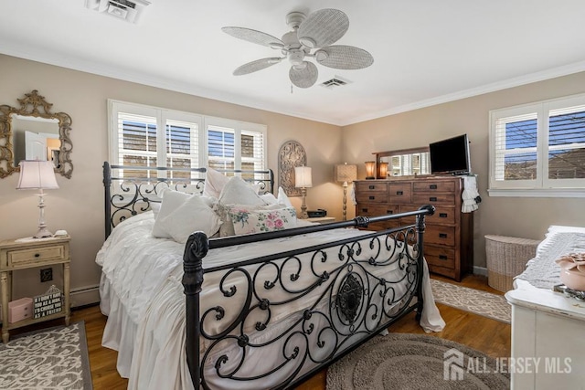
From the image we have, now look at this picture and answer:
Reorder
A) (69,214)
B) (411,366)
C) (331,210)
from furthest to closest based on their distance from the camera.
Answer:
(331,210), (69,214), (411,366)

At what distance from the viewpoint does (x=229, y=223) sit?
225cm

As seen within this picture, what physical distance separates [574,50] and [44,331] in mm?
5573

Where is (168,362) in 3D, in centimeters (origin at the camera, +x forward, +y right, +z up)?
(103, -47, -64)

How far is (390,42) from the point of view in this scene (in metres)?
2.45

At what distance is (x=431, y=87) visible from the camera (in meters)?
3.59

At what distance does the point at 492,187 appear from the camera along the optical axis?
3604mm

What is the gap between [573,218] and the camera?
3039 millimetres

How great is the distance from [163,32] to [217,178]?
148 centimetres

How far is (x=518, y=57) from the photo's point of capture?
2.76 meters

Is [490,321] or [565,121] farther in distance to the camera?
[565,121]

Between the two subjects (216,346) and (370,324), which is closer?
(216,346)

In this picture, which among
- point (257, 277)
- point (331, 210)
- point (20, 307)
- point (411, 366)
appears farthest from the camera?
point (331, 210)

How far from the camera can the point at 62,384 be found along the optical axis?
5.43 ft

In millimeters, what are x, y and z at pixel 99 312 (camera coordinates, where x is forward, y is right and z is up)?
(2686, -1936, -1181)

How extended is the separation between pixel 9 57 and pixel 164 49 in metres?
1.39

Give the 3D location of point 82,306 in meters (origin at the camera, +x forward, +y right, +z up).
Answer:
(2.79, -2.19, -1.16)

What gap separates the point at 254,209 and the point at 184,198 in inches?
24.1

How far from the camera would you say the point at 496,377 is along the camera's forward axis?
1657mm

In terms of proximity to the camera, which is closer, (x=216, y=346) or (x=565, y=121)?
(x=216, y=346)

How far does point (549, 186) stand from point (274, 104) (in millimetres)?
3753

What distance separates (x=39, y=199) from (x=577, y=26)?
4951 millimetres

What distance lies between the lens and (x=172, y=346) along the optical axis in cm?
104
